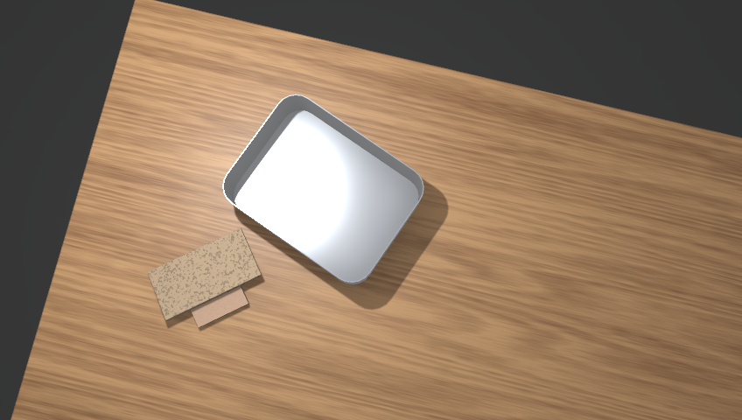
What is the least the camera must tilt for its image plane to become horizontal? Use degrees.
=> ~8°
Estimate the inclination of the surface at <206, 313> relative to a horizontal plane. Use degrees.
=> ~0°
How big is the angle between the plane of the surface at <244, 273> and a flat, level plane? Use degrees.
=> ~13°
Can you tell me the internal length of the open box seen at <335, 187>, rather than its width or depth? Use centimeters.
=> ~24.3 centimeters
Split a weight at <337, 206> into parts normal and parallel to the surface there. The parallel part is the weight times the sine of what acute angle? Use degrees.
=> ~0°
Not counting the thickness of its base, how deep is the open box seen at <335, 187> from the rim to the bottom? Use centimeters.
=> ~8.1 centimeters
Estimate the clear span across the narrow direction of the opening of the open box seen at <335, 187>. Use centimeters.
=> ~18.3 centimeters
